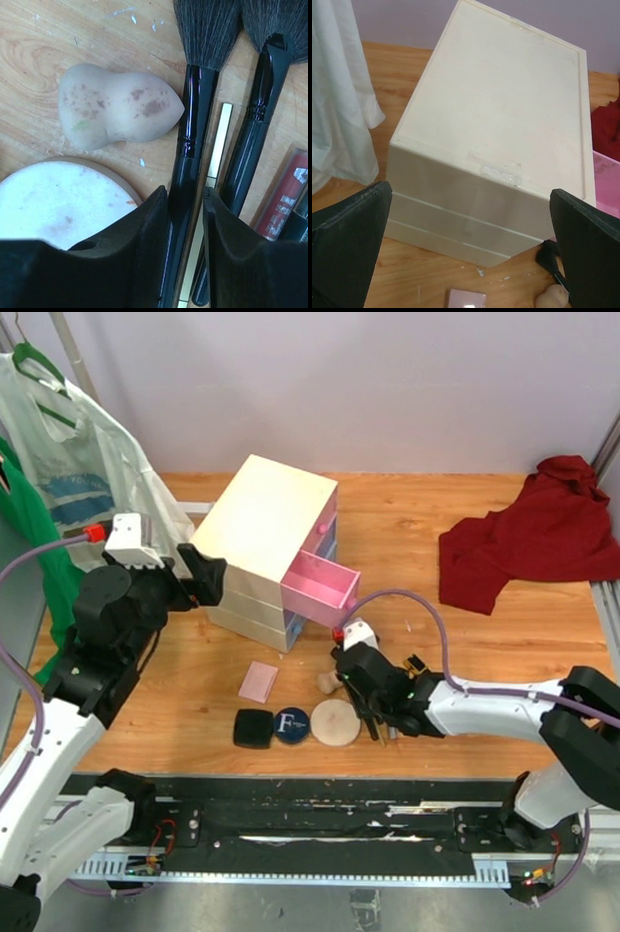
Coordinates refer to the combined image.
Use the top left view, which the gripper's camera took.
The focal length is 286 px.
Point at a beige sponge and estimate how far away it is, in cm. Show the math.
Pixel: (118, 106)
Opposite edges: (57, 107), (183, 107)
Apparent size = 183 − 57 = 126 px
Physical size ≈ 5.4 cm
Depth = focal length × physical size ÷ apparent size = 286 × 5.4 ÷ 126 = 12.3 cm
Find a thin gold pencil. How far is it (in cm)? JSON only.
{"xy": [217, 142], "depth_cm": 15.3}
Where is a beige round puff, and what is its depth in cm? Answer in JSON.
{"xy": [52, 202], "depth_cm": 14.4}
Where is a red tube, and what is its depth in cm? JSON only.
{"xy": [283, 192], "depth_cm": 14.9}
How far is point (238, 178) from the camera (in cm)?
14.7
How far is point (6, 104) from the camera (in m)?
0.148
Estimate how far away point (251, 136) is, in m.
0.145
